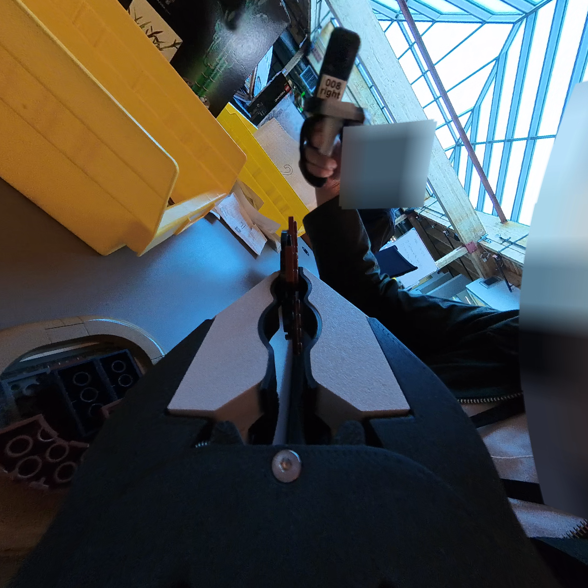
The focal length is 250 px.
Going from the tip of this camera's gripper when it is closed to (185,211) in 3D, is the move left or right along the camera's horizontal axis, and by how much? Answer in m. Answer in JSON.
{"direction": "left", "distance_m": 0.098}

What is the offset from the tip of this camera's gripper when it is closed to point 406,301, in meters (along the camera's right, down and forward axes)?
(0.210, 0.028, 0.308)

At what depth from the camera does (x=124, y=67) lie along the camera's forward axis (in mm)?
279

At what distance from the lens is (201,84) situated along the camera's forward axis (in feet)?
1.318

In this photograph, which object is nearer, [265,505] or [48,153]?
[265,505]

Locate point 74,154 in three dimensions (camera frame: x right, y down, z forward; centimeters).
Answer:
(-13.1, -8.3, 14.7)

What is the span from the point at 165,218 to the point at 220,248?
0.487 feet

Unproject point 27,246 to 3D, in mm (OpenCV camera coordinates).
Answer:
(-166, -29, 153)

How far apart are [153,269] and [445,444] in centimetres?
24.1

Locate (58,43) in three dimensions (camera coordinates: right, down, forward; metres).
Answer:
(-0.113, -0.120, 0.118)

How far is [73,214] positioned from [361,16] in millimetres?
6528

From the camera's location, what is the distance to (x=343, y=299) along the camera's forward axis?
0.348 ft

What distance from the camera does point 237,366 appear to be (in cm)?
7.6

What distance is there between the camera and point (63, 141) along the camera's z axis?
14.4 centimetres

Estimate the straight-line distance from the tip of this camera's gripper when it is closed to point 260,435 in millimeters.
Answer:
148

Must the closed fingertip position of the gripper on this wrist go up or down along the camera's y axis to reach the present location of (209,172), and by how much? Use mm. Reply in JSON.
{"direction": "up", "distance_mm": 148}

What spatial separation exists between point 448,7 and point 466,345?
7.743 m

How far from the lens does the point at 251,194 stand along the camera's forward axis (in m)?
0.516

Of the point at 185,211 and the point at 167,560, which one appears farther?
the point at 185,211

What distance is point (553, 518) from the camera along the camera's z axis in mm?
215

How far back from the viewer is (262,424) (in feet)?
0.706

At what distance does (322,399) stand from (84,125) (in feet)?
0.621

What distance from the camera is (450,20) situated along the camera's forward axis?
4979mm

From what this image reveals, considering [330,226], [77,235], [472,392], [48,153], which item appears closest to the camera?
[48,153]

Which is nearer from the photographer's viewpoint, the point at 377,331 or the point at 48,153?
the point at 377,331

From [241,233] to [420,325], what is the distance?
35.0 cm

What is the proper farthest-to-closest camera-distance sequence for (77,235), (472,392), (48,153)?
1. (472,392)
2. (77,235)
3. (48,153)
